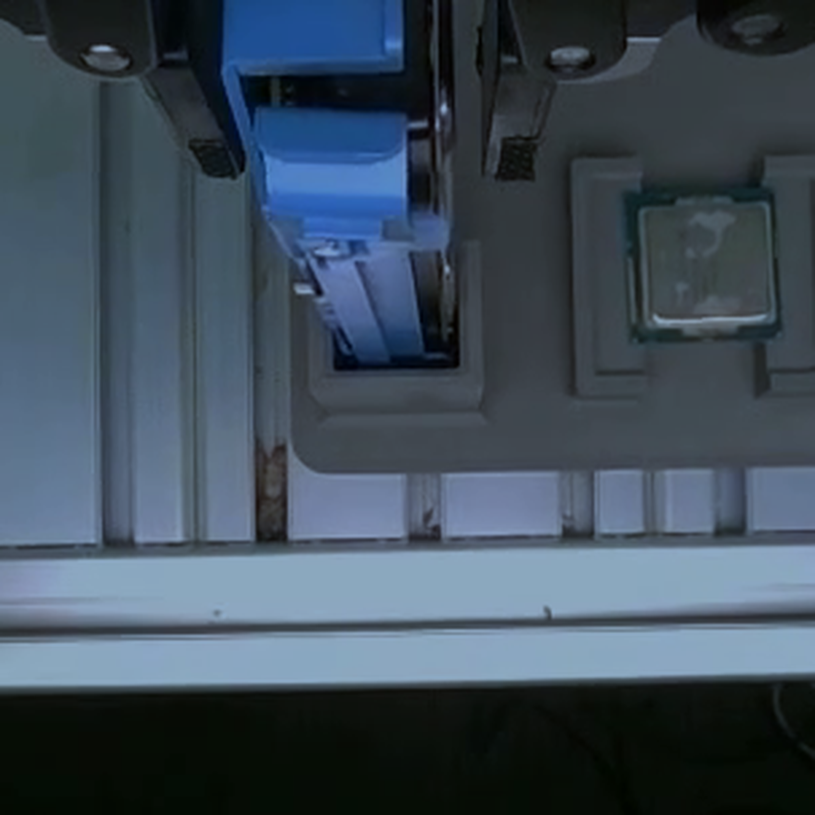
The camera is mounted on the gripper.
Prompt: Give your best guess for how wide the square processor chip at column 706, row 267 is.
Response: Just about 3.6 centimeters.

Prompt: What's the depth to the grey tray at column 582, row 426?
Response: I'd say 26.7 centimeters.

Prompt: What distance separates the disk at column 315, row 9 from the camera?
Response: 11.4 centimeters or so.

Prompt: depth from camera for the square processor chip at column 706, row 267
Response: Around 25.5 centimeters.

